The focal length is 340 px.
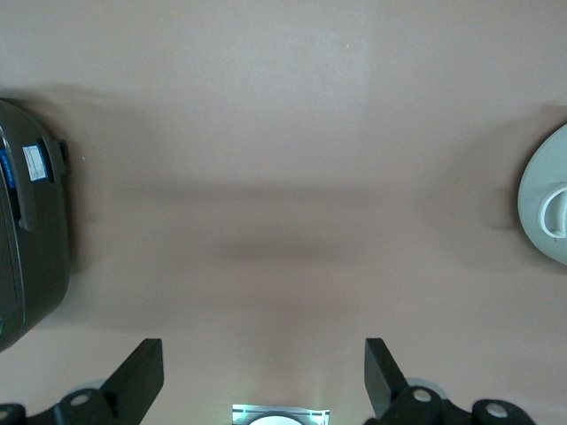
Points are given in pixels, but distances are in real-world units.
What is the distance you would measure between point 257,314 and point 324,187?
0.260m

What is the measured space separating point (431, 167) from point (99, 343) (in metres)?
0.670

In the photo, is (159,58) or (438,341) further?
(438,341)

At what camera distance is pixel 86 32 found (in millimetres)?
491

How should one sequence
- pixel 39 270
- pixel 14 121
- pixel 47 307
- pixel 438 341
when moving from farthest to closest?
pixel 438 341 → pixel 47 307 → pixel 39 270 → pixel 14 121

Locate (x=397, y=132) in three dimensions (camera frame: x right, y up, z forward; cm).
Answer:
(17.1, 13.0, 52.7)

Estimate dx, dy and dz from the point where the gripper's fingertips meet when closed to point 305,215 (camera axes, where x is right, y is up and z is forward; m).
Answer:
(0.041, 0.064, 0.402)

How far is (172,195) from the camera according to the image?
0.558 meters

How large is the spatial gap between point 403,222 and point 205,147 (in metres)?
0.342

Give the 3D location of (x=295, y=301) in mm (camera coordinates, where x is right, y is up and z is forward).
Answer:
(16, -151, 611)

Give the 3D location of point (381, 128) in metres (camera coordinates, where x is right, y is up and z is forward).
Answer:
(0.146, 0.134, 0.526)

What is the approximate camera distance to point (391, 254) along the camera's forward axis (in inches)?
23.02

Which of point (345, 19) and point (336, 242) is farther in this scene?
point (336, 242)

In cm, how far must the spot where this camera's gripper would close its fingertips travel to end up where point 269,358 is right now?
52.4

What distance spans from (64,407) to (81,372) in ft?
2.284

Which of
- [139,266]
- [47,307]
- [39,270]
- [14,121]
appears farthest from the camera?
[139,266]

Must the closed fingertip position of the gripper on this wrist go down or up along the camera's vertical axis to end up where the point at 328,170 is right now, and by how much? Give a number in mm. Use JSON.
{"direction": "up", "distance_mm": 135}

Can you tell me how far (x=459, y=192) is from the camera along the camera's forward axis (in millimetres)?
553

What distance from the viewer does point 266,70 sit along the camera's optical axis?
1.651 ft

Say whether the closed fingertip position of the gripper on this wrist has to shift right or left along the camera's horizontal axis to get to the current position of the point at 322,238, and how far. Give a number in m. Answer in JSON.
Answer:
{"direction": "right", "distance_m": 0.070}

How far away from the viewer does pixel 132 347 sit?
2.106 ft

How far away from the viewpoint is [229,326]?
2.055 ft

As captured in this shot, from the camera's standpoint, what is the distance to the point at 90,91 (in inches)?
20.23

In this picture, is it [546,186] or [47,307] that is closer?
[546,186]

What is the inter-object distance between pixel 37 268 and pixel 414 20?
0.632m

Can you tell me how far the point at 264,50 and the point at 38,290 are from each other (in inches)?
18.52

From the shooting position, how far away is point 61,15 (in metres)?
0.485
